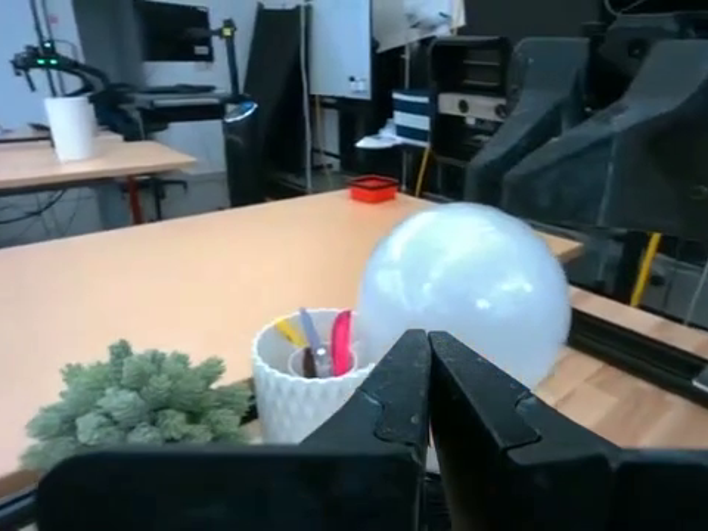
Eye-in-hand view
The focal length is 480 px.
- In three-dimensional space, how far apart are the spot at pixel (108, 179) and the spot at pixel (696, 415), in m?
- My estimate is 2.029 meters.
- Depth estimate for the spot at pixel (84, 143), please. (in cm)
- Depth: 212.5 centimeters.
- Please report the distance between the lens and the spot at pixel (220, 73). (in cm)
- 314.2 centimeters or so.
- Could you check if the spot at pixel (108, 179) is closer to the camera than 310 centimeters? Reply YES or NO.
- YES
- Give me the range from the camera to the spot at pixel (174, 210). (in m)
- It's roughly 3.567 meters from the lens.
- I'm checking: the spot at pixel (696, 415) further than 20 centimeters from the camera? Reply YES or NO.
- YES
